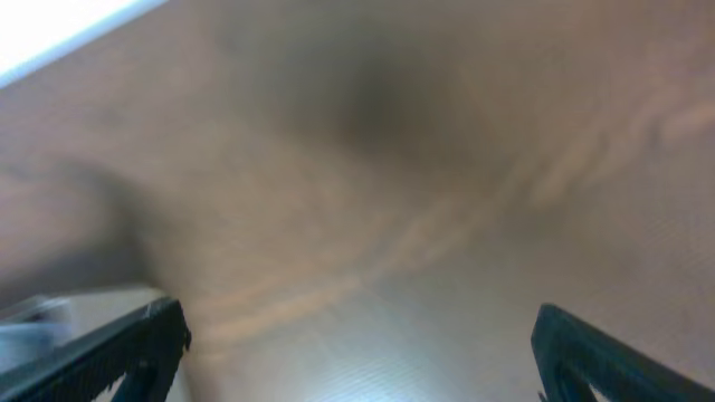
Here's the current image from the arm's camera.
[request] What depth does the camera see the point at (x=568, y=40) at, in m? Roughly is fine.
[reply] 0.29 meters
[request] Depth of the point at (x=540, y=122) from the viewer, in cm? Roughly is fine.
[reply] 29 centimeters
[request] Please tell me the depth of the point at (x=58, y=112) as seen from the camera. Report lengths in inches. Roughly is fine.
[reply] 14 inches
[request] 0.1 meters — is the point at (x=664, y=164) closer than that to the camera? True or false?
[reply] False
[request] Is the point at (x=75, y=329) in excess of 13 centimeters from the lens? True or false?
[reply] True
